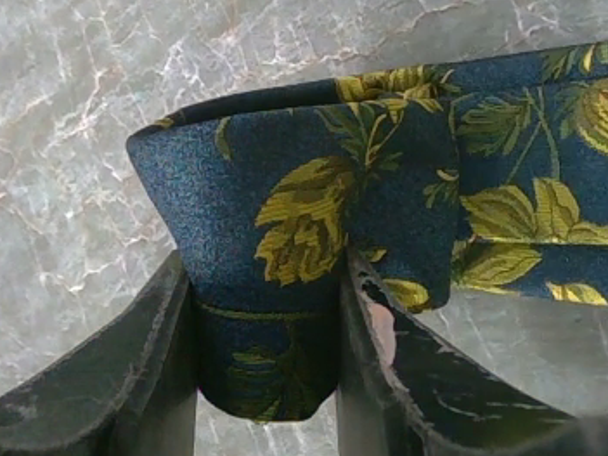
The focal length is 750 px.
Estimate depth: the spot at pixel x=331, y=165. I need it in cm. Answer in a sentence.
The spot at pixel x=331, y=165 sits about 12.2 cm away.
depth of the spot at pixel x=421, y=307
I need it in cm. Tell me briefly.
16.0 cm.
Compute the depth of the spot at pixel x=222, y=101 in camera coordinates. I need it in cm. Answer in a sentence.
Its depth is about 15.9 cm.
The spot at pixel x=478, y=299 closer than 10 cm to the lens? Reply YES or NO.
NO
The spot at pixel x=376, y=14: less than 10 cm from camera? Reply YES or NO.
NO
